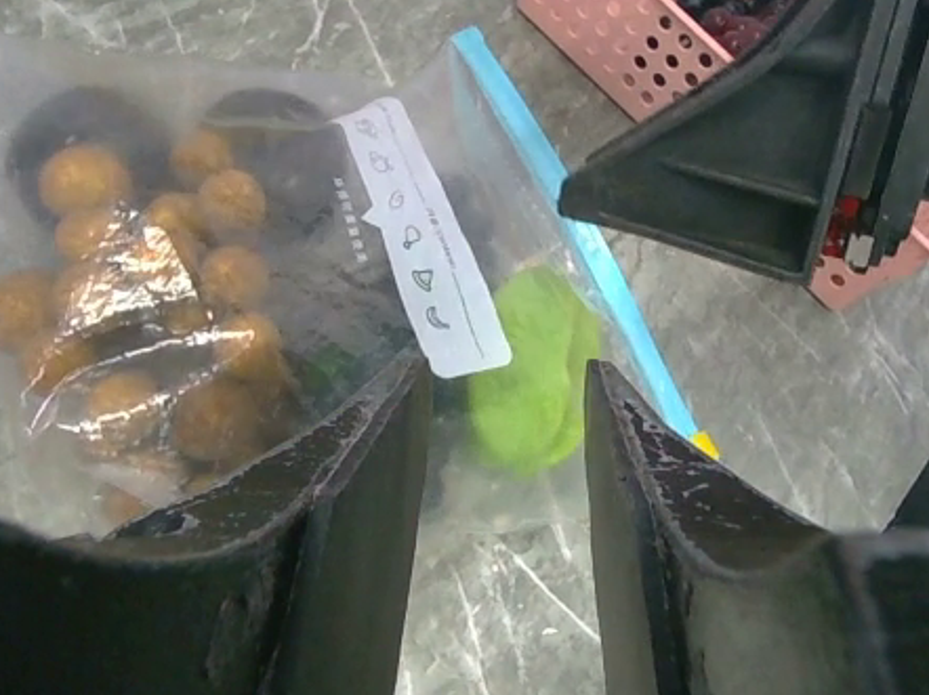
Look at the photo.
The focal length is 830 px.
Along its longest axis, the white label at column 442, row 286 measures 112 mm.
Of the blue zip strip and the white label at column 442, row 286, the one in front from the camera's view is the white label.
